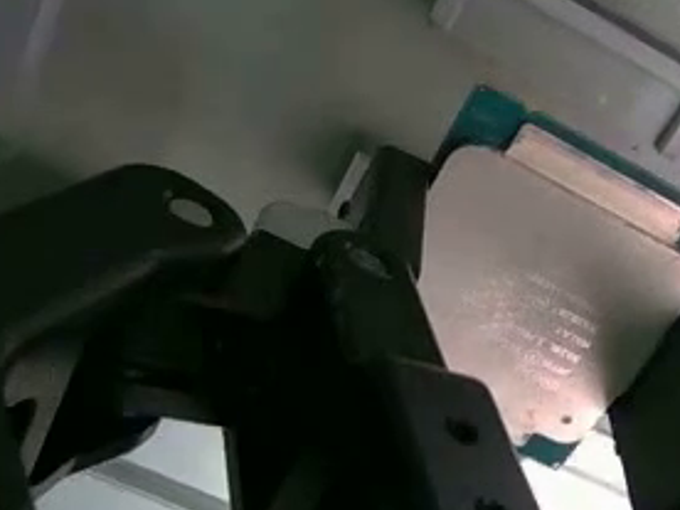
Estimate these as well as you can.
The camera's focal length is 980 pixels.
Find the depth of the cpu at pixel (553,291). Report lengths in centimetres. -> 14.0 centimeters
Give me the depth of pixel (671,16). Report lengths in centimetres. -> 19.2 centimeters
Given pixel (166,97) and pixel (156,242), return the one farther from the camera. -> Pixel (166,97)
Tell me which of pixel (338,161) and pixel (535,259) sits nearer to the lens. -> Pixel (535,259)
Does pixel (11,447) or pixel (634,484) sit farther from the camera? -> Pixel (634,484)
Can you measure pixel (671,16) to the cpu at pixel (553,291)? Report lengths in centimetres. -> 8.3 centimeters
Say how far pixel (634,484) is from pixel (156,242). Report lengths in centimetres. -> 7.8 centimeters
